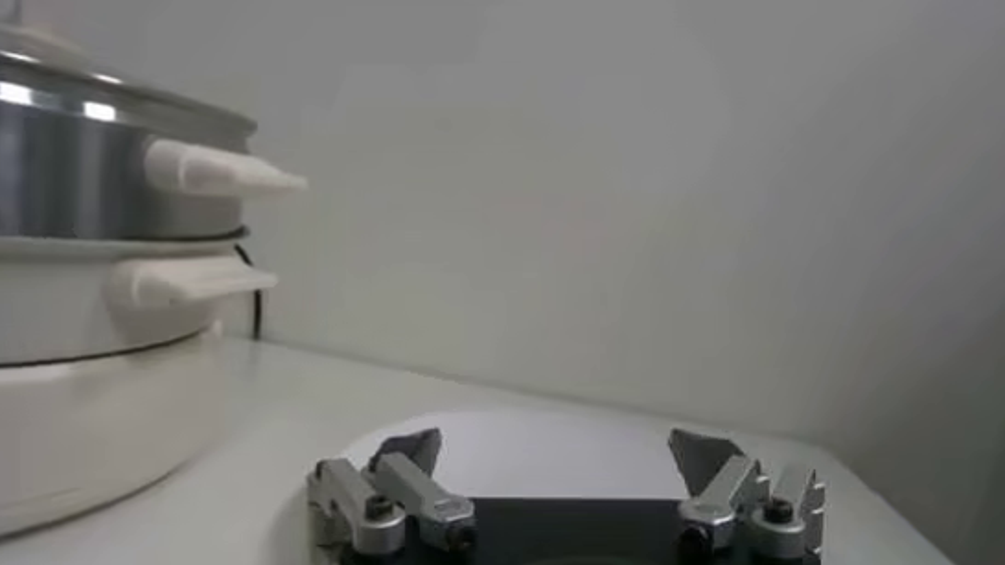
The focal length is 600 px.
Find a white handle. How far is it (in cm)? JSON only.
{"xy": [194, 170], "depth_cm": 29.7}
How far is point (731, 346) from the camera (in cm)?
64.9
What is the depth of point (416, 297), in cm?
66.1
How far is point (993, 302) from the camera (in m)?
0.624
